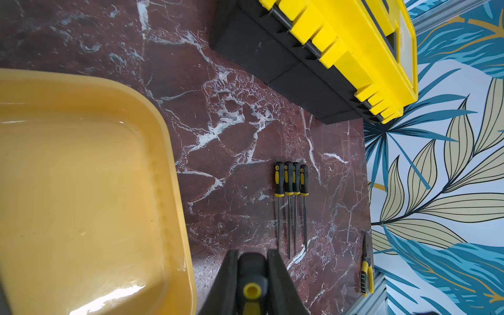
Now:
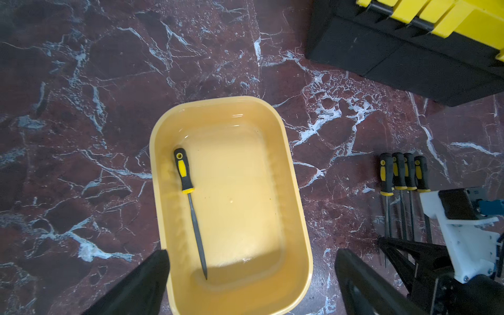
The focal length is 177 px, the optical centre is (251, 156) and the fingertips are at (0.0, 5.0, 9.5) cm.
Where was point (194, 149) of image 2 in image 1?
out of view
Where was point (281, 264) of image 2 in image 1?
[164, 299]
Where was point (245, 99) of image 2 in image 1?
[110, 85]
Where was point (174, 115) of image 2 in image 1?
out of view
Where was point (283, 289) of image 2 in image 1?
out of view
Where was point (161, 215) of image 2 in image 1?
out of view
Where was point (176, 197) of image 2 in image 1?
out of view
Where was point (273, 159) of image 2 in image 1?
[157, 169]
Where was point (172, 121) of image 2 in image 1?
out of view
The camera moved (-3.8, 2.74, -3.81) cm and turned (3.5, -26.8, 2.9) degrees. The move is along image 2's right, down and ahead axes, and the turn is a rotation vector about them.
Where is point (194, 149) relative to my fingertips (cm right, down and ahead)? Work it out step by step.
Same point in image 1: out of view, so can't triangulate
Estimated depth ≈ 26.7 cm
Right of the camera = (x - centre x) × depth / focal length = (194 - 251) × 26.7 / 177 = -8.6 cm
Down from the camera = (y - centre y) × depth / focal length = (149 - 156) × 26.7 / 177 = -1.1 cm
Offset = (right, down, depth) - fingertips = (-8.6, -1.1, 26.7) - (0.0, 5.0, 9.5) = (-8.6, -6.1, 17.2) cm
Between the fingers? no
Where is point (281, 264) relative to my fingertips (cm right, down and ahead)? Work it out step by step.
Same point in image 1: (164, 299)
Lens distortion: small
Corrected for the turn = (164, 299) rotated by (-3.5, 26.8, -2.9) degrees = (258, 304)
Shift in y = 304 - 264 = 40 px
Pixels from centre = 304 - 156 = 148 px
Depth = (focal length × move down - pixels from centre × move ahead) / shift = (177 × 2.74 - 148 × (-3.81)) / 40 = (484.98 - (-563.88)) / 40 = 1048.86 / 40 = 26.2 cm
Right of the camera ≈ 4.4 cm
Down from the camera ≈ 15.0 cm
Offset = (right, down, depth) - fingertips = (4.4, 15.0, 26.2) - (0.0, 5.0, 9.5) = (4.4, 10.0, 16.7) cm
Between the fingers? no
